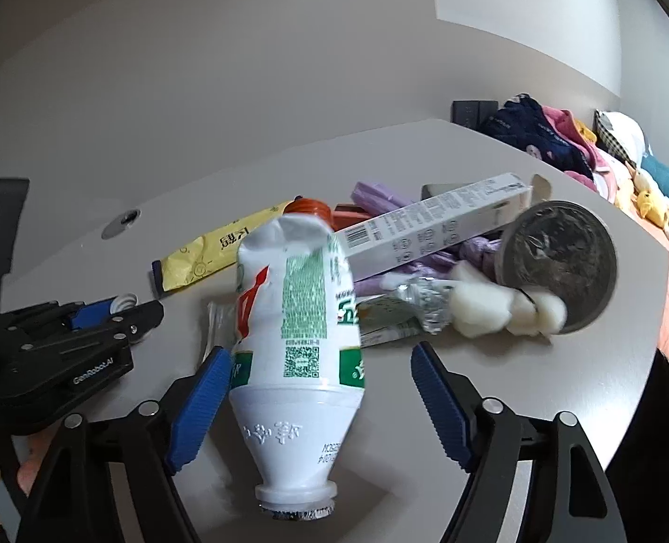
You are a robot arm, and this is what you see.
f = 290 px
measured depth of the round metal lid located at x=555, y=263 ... 134 millimeters.
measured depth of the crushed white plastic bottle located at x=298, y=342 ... 108 millimeters.
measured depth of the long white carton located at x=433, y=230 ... 171 millimeters.
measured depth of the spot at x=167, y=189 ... 352 millimeters.
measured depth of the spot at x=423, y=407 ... 129 millimeters.
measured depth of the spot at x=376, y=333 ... 158 millimeters.
